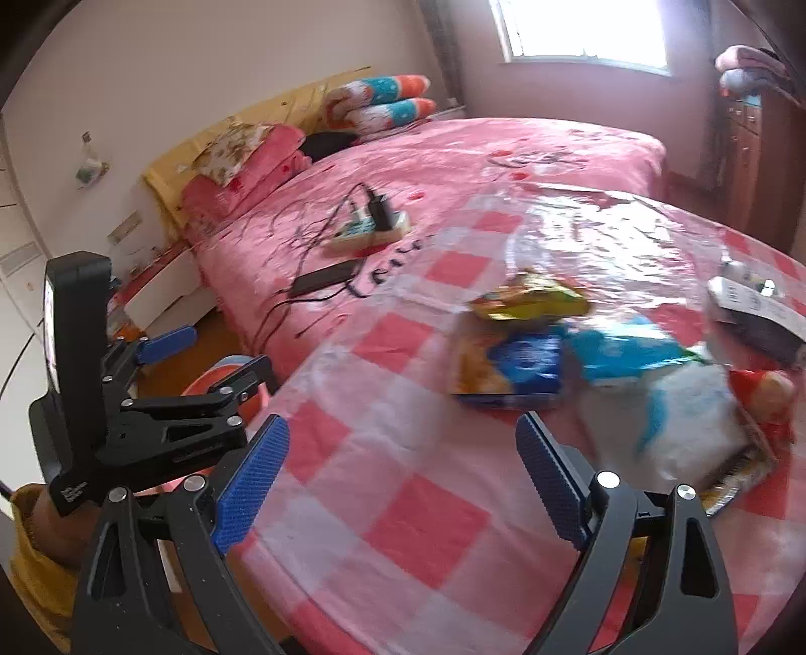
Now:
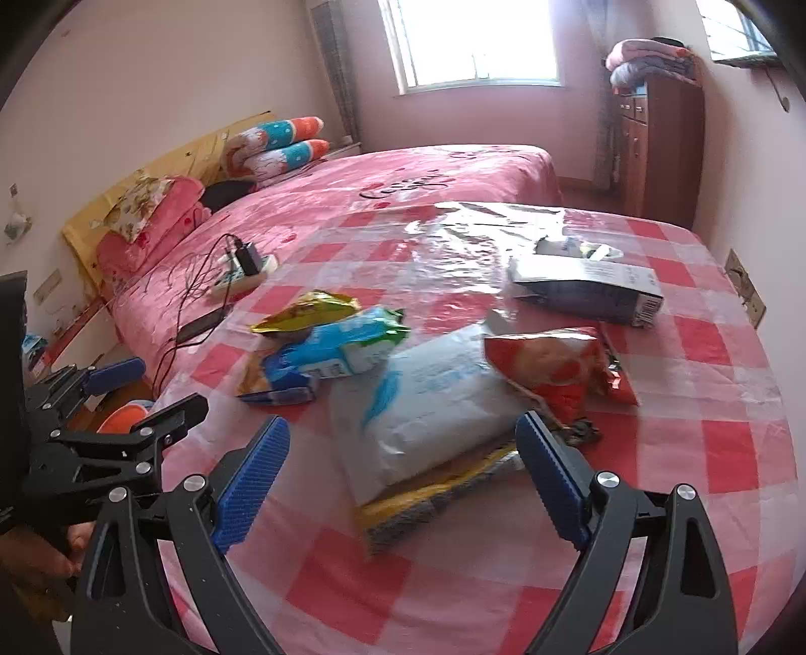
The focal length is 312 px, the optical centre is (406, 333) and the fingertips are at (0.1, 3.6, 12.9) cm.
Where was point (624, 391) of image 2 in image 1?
[790, 431]
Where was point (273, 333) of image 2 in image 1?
[507, 321]
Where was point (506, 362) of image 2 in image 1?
[746, 397]
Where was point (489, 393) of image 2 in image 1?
[728, 423]
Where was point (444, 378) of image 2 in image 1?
[697, 403]
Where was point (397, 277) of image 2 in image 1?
[602, 271]
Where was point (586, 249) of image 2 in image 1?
[756, 281]
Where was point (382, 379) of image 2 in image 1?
[649, 397]
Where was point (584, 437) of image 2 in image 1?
[772, 469]
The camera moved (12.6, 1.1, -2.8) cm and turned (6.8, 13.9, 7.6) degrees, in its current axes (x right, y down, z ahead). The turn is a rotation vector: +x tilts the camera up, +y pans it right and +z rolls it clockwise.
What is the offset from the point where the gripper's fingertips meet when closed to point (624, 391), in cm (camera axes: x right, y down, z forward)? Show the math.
In image 1: (790, 431)
Lens distortion: too large to triangulate
Depth ≈ 15.5 cm
Right of the camera ≈ 13.5 cm
Down from the camera ≈ 3.6 cm
Offset = (right, down, depth) - fingertips = (13.5, 3.6, 15.5) - (0.1, 3.6, 12.9) = (13.4, 0.0, 2.6) cm
If I closed now, would that point be between the fingertips? no
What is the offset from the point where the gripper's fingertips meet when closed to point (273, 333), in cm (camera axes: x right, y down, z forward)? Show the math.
In image 1: (507, 321)
Lens distortion: too large to triangulate
Depth ≈ 24.4 cm
Right of the camera ≈ -11.1 cm
Down from the camera ≈ 0.0 cm
Offset = (right, down, depth) - fingertips = (-11.1, 0.0, 24.4) - (0.1, 3.6, 12.9) = (-11.2, -3.6, 11.5) cm
If I closed now, would that point be between the fingertips? no
